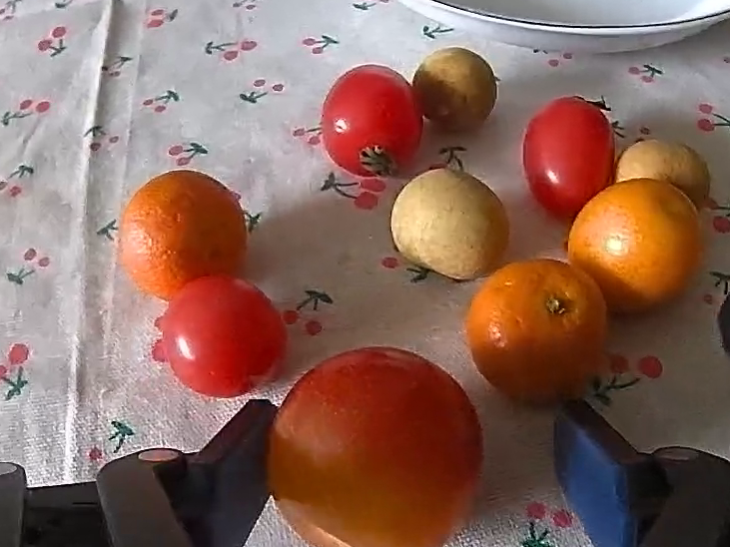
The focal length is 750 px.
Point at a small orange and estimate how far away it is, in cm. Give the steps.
Location: (537, 321)
Endpoints: (536, 260), (536, 402)
Size in the image = 402 - 260 = 142 px
Actual size ≈ 3.2 cm
Depth = focal length * actual size / size in the image = 750 * 3.2 / 142 = 16.9 cm
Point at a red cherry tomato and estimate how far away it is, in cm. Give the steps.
Location: (371, 123)
Endpoints: (371, 65), (371, 175)
Size in the image = 175 - 65 = 110 px
Actual size ≈ 3.1 cm
Depth = focal length * actual size / size in the image = 750 * 3.1 / 110 = 21.1 cm
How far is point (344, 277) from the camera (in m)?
0.192
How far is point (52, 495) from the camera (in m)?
0.088
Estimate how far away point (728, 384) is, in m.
0.171
